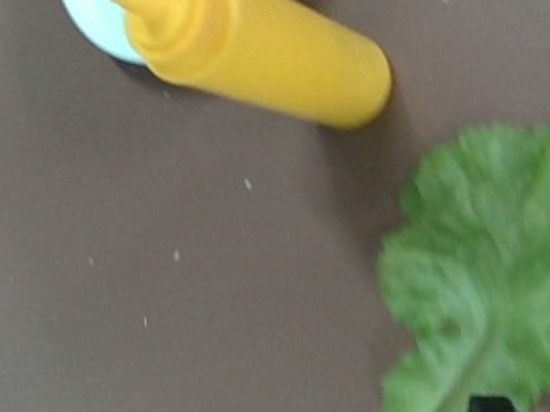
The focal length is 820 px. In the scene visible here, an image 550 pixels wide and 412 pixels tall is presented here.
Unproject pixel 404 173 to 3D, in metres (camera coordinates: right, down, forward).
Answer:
(0.062, -0.017, 0.397)

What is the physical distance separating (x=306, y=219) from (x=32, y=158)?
0.21m

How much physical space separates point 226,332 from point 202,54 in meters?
0.20

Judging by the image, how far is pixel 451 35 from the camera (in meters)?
0.39

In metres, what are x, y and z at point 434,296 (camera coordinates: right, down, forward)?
(0.069, 0.038, 0.359)

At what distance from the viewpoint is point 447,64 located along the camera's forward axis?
38.8 cm

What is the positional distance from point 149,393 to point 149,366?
0.58 inches

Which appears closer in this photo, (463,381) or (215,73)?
(215,73)

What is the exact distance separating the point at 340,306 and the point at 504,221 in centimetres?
9.5

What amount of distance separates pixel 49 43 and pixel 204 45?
0.933 feet

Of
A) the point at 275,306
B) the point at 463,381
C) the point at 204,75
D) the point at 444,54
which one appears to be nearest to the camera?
the point at 204,75

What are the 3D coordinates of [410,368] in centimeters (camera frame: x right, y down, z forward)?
(5.9, 6.9, 36.4)

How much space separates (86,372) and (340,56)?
0.26 metres

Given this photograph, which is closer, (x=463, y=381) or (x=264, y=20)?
(x=264, y=20)

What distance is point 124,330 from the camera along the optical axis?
0.48 m

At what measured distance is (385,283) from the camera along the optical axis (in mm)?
367

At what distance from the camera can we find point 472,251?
1.219ft

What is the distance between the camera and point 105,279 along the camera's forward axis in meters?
0.49

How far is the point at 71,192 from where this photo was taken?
51.5 centimetres

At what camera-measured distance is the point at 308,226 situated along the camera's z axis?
0.42 meters

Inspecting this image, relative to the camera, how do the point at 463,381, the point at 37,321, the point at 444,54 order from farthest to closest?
the point at 37,321
the point at 444,54
the point at 463,381

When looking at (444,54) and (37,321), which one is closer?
(444,54)

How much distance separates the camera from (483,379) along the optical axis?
0.36m
